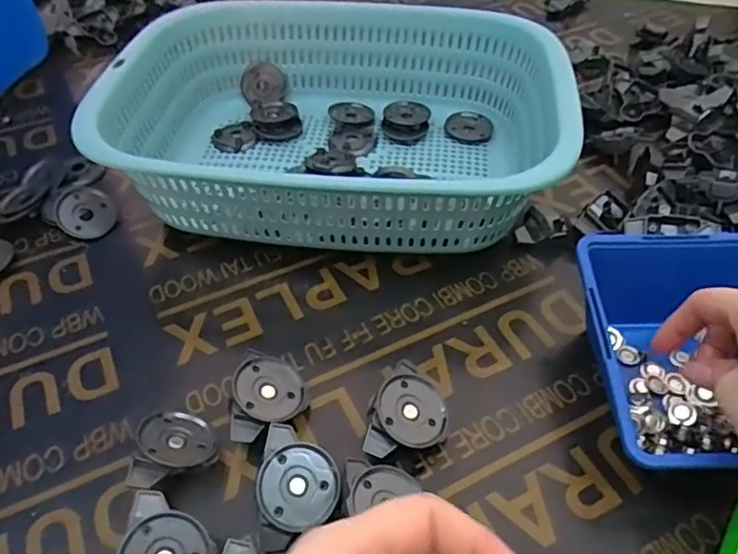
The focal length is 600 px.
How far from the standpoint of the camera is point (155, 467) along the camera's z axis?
31.0 centimetres

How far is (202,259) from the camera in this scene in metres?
0.452

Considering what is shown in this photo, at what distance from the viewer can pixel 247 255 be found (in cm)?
45.4

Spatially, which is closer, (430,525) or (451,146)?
(430,525)

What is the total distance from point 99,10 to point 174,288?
448 millimetres

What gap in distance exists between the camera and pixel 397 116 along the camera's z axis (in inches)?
21.47

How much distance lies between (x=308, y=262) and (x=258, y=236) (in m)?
0.041

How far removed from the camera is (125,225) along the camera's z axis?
476mm

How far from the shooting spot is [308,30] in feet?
1.798

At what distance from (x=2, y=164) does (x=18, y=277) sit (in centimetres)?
15.0

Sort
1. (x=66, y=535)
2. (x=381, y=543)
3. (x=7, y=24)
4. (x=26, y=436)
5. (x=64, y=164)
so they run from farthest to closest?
(x=7, y=24), (x=64, y=164), (x=26, y=436), (x=66, y=535), (x=381, y=543)

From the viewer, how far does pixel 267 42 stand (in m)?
0.550

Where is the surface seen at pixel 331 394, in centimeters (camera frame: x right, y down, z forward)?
(-2.3, 7.2, 37.1)

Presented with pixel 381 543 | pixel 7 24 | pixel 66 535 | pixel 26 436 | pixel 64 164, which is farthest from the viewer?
pixel 7 24

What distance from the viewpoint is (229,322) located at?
406 mm

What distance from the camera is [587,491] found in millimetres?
327

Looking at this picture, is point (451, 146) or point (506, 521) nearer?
point (506, 521)

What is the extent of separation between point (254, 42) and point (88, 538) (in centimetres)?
42.5

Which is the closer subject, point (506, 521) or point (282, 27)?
point (506, 521)

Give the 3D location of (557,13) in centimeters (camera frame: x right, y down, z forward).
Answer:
(23.0, -32.1, 73.0)

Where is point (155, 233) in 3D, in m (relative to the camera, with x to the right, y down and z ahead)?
(-0.168, -0.035, 0.474)

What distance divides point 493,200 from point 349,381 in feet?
0.482

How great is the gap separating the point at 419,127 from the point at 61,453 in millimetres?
376
